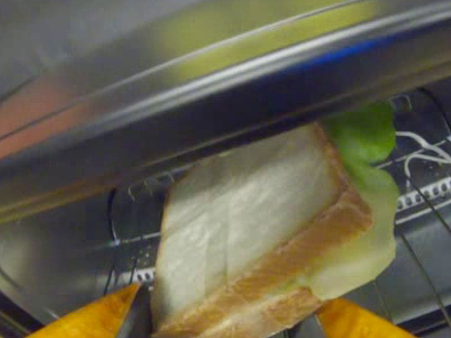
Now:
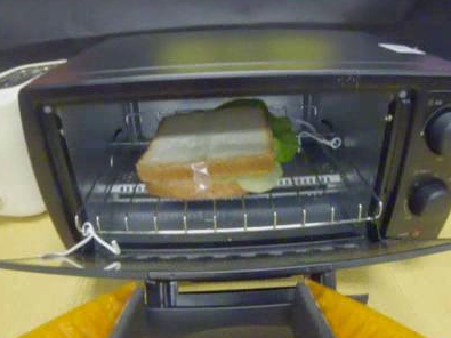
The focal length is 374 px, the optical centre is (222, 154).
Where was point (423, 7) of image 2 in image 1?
out of view
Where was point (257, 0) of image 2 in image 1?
out of view
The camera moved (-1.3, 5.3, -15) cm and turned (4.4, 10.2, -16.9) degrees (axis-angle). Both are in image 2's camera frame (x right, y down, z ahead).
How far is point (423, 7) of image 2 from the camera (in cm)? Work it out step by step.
Same point in image 1: out of view, so can't triangulate
Depth by eye ≈ 64.8 cm
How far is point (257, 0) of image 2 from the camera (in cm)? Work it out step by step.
Same point in image 1: out of view, so can't triangulate
Depth by eye ≈ 63.2 cm
